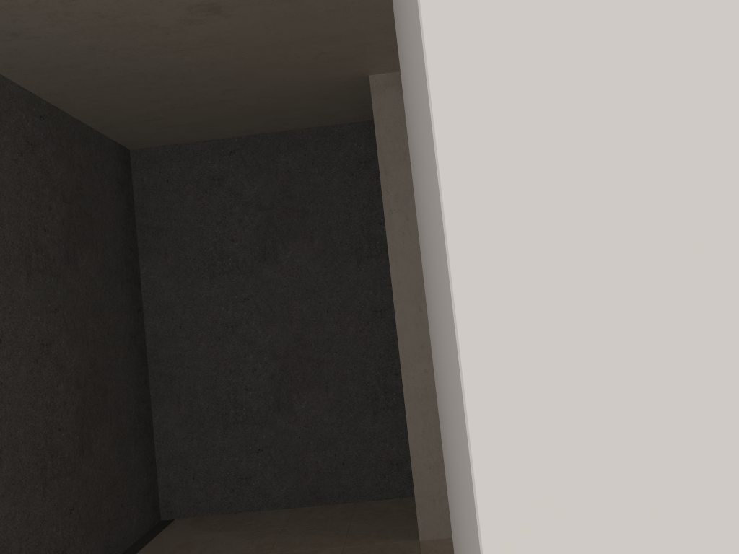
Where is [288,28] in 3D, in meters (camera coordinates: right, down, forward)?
(-0.36, -1.10, 2.84)

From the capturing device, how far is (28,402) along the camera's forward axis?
115 inches

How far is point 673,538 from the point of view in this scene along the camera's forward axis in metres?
0.42

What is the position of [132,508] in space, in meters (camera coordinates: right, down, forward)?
(-1.42, 1.39, 3.84)

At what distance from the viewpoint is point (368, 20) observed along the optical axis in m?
2.85

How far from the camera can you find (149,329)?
4.30 metres

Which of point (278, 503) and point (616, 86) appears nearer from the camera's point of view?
point (616, 86)

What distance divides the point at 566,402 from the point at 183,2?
255 cm

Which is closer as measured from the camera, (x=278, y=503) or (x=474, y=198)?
(x=474, y=198)

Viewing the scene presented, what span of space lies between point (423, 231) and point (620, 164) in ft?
1.29

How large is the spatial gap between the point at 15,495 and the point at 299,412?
1.80 m

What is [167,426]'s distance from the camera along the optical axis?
4261 mm

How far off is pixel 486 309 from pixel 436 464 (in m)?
3.09

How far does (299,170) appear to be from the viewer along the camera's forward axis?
4302mm

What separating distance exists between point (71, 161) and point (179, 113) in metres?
0.66

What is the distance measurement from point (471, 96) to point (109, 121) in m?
3.79

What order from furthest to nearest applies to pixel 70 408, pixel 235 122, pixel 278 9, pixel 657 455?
1. pixel 235 122
2. pixel 70 408
3. pixel 278 9
4. pixel 657 455

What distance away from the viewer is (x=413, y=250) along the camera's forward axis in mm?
3427

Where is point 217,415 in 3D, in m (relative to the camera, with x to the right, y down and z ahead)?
(-1.01, 0.92, 4.25)

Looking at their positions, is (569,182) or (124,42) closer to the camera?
(569,182)

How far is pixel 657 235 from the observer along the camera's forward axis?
0.43 m

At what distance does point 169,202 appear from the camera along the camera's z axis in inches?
171

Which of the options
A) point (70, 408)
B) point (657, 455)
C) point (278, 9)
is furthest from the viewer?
point (70, 408)
